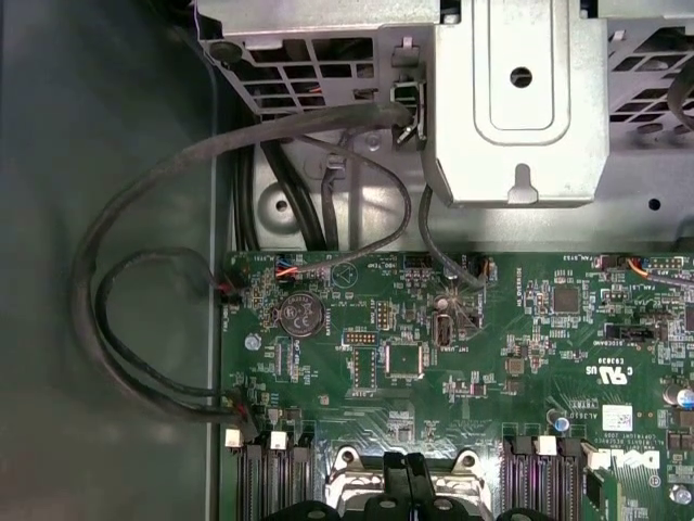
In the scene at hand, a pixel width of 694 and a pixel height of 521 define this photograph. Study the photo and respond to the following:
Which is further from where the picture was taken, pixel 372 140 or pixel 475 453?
pixel 372 140

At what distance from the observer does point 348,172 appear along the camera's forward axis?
8.80 inches

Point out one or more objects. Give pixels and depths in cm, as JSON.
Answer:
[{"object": "green circuit board", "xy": [488, 359], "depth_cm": 19.9}]

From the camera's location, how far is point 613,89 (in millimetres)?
167

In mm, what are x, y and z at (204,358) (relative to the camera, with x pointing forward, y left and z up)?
(198, 66, -43)

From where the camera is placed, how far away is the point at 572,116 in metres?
0.120

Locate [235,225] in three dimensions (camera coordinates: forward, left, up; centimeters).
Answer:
(22.7, 5.8, 2.1)

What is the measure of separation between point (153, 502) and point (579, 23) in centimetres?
20.8

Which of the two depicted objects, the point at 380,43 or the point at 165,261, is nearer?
the point at 380,43

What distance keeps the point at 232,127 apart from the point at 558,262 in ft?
0.570

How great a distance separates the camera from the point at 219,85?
21.2 cm

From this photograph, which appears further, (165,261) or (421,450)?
(421,450)

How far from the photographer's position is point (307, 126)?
12.4cm

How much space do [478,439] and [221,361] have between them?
126mm

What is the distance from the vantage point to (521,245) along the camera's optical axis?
0.698ft

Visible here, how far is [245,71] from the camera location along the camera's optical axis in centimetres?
15.7

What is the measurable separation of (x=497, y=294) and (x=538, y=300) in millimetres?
19

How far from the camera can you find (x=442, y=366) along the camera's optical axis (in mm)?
200
